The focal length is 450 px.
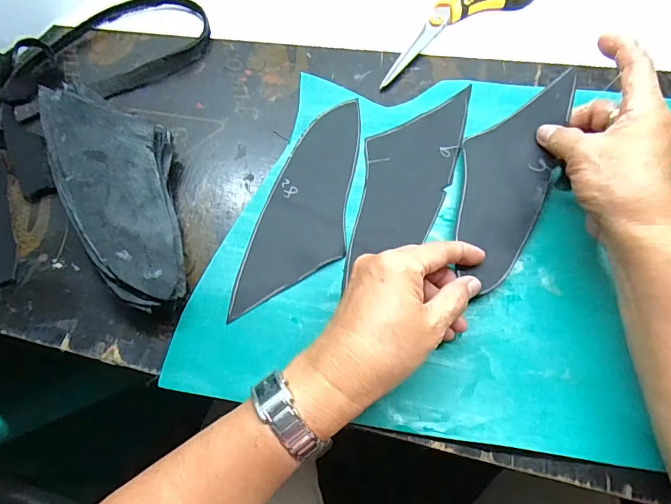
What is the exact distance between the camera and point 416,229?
351mm

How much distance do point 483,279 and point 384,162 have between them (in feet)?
0.401

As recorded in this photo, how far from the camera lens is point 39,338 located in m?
0.323

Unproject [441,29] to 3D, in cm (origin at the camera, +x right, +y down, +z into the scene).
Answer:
(9.6, -20.2, 40.9)

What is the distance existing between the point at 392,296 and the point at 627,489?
20.2cm

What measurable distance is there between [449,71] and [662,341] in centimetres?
26.6

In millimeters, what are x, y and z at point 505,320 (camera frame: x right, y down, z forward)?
(124, 50, 331)

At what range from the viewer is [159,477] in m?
0.249

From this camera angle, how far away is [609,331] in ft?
1.058

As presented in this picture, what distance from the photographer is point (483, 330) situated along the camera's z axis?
32.8 centimetres

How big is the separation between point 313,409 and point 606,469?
0.201 metres

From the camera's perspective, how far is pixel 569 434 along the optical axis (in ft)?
0.992

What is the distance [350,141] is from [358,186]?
0.042m

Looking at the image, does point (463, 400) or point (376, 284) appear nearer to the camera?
point (376, 284)

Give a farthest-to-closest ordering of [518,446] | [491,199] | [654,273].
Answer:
[491,199] → [518,446] → [654,273]

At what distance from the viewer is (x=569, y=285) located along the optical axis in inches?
13.20

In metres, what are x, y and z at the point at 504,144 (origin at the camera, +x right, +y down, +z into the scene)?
(0.134, -0.086, 0.361)

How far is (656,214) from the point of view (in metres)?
0.271

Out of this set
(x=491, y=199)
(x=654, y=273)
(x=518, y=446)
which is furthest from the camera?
(x=491, y=199)

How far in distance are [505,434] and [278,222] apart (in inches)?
8.62

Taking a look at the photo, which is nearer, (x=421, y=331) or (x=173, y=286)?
(x=421, y=331)

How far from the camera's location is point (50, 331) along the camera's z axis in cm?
32.4
